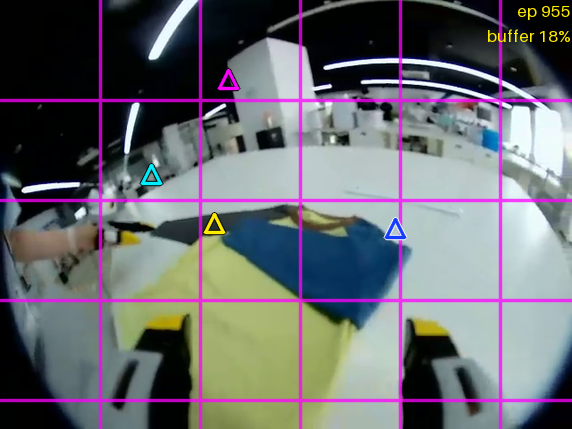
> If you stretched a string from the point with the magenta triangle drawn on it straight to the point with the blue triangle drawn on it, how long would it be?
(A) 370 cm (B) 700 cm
(A)
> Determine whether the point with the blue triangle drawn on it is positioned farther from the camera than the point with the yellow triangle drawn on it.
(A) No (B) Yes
(A)
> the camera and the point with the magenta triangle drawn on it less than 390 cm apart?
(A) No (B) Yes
(B)
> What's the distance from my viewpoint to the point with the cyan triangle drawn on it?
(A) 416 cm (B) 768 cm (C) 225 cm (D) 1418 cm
(A)
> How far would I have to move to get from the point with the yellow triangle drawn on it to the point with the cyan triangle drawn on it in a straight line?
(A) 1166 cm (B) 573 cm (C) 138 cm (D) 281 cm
(B)
